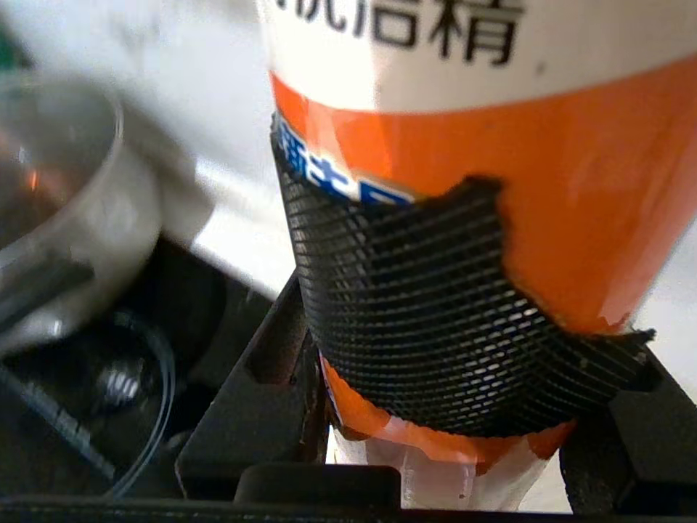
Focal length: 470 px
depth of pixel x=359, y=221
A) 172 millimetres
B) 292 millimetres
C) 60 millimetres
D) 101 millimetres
C)
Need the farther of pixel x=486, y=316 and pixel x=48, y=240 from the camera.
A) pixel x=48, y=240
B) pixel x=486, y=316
A)
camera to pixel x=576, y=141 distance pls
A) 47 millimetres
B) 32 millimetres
A)
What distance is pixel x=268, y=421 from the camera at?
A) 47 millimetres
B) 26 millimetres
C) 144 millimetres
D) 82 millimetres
D)
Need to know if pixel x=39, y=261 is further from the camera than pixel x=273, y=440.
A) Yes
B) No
A)
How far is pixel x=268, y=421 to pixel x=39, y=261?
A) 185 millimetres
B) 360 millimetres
B)
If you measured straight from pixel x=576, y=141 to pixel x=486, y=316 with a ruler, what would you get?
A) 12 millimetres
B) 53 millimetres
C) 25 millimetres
C)
